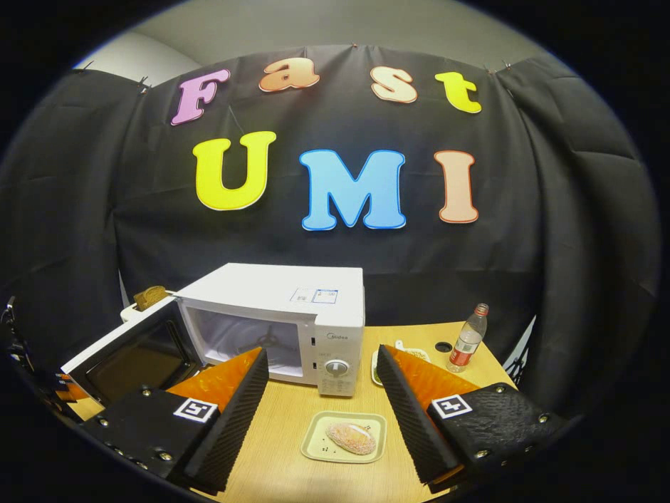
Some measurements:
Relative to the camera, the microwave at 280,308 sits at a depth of 0.375 meters.
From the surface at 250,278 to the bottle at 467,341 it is 0.528 meters.
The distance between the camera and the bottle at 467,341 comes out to 0.397 meters.
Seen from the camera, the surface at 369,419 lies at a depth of 0.318 meters.
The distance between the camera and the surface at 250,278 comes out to 0.519 meters.
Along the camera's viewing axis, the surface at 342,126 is 0.622 meters out.
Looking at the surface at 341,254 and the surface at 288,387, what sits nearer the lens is the surface at 288,387.
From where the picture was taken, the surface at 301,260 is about 0.691 meters away.
